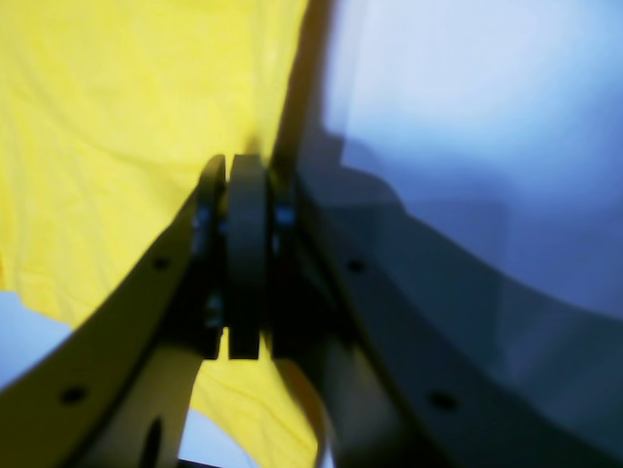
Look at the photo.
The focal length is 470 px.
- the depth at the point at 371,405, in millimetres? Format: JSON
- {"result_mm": 67}
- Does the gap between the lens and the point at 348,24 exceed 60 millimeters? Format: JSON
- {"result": true}
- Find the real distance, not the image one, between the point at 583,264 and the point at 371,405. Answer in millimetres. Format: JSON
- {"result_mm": 64}
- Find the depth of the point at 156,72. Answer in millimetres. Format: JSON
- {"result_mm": 144}
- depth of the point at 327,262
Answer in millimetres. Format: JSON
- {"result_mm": 84}
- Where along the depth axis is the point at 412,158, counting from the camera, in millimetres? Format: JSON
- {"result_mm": 116}
